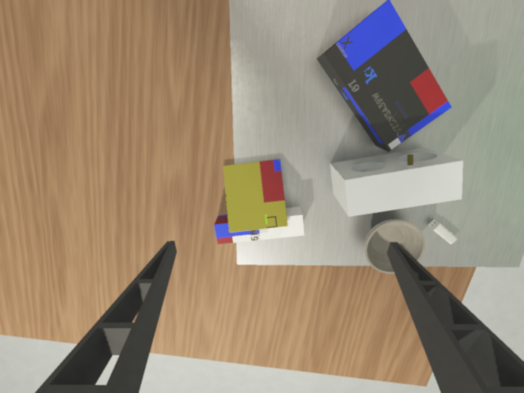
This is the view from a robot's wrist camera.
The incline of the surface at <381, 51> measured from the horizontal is 0°.
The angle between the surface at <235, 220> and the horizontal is 25°.
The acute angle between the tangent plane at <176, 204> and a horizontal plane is 0°.
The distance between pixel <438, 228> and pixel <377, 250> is 0.09 metres.
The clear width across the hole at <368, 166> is 0.04 metres.
